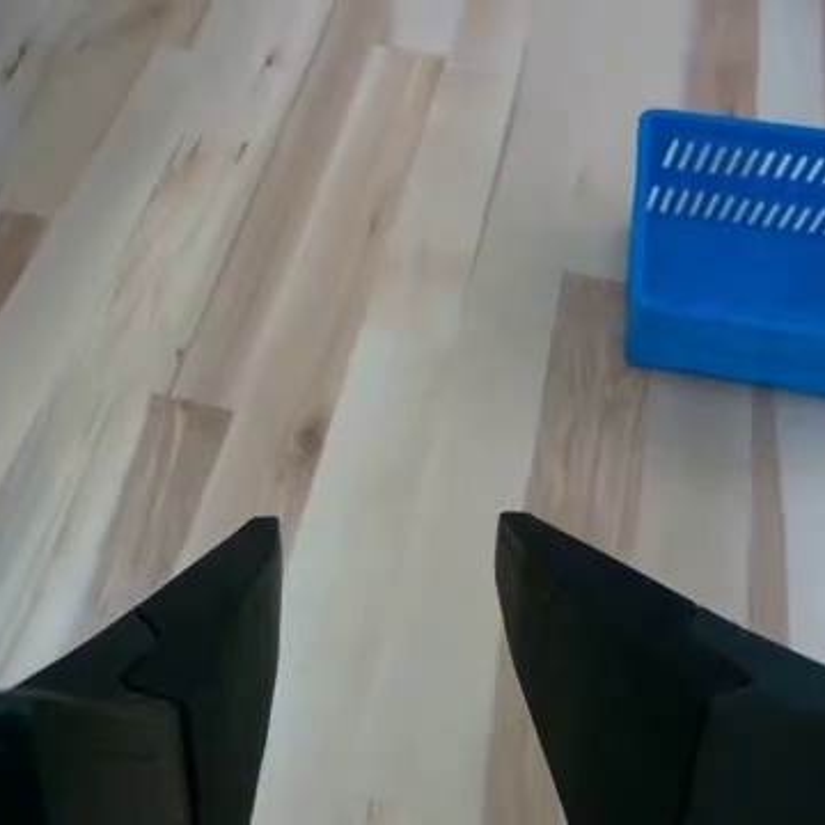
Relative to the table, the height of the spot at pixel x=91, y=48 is 0.0 centimeters.
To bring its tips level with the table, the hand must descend 19.0 centimeters.
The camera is 29.6 centimeters above the table.
